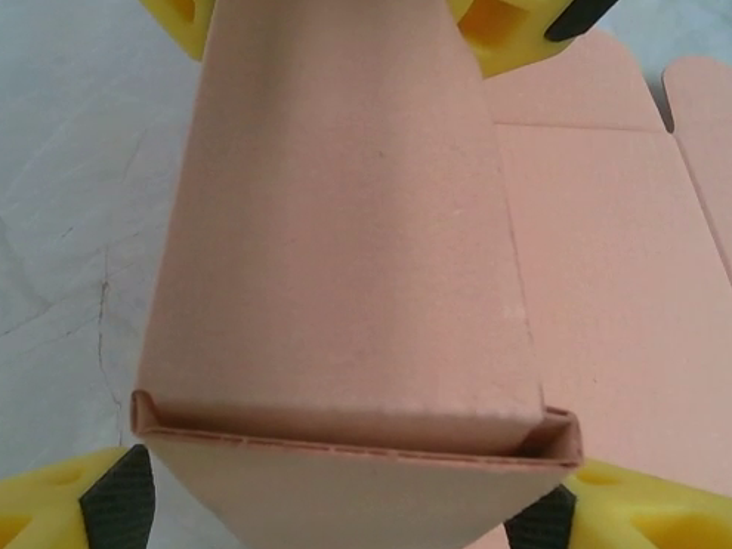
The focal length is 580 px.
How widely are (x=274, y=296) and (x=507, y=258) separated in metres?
0.03

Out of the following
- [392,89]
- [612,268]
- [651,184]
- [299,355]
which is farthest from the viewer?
[651,184]

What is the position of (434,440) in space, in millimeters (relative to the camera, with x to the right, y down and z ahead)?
(7, 17, 63)

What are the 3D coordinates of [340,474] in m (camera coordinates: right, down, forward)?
(-0.003, 0.023, 0.066)

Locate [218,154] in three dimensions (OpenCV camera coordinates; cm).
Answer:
(-1.9, -1.5, 7.2)

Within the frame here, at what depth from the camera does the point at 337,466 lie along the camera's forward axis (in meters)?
0.06

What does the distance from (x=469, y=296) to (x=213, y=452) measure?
0.109ft

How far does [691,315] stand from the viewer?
188 millimetres

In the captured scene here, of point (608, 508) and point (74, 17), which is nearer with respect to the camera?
point (608, 508)

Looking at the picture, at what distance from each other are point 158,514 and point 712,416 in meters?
0.15

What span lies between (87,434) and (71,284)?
0.04 m

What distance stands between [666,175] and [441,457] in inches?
7.64

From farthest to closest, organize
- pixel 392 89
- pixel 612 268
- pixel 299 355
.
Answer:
pixel 612 268, pixel 392 89, pixel 299 355

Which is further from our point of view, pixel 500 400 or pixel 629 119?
pixel 629 119

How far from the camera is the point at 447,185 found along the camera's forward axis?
7.6cm

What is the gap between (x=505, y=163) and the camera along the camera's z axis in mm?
209

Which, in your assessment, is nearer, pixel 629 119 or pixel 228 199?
pixel 228 199

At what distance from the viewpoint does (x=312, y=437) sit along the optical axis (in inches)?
2.40

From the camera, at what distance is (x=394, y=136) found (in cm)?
7.8

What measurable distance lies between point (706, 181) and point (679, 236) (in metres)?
0.03

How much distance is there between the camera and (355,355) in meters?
0.06

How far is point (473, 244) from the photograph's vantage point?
7.2 cm

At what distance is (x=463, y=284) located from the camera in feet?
0.23
